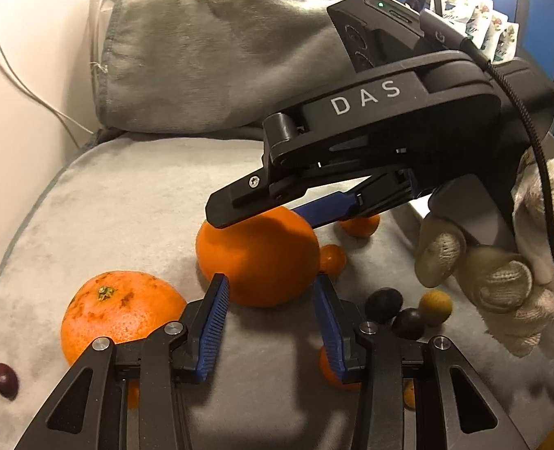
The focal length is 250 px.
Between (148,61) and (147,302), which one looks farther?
(148,61)

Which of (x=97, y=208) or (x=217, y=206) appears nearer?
(x=217, y=206)

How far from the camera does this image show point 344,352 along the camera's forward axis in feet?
0.23

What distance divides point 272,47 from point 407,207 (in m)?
0.23

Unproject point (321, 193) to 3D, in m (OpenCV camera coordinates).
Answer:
(0.044, -0.031, 0.244)

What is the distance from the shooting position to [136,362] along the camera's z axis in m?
0.06

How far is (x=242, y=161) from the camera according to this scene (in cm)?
26.1

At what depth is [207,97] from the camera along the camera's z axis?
255 millimetres

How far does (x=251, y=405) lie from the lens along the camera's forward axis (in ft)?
0.35

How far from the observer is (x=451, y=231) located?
82 mm

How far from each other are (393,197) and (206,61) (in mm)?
240

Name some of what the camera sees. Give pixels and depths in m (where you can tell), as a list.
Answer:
- speckled orange (120,312): 0.083 m
- darker grey back cushion (215,66): 0.234 m
- single dark grape (4,379)

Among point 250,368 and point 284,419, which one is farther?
point 250,368

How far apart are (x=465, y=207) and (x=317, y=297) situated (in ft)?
0.25

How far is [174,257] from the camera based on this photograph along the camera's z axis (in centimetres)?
16.6

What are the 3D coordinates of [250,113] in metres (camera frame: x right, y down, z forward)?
(-0.031, -0.130, 0.272)

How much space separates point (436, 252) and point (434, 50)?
0.265 feet

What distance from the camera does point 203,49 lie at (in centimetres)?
22.0
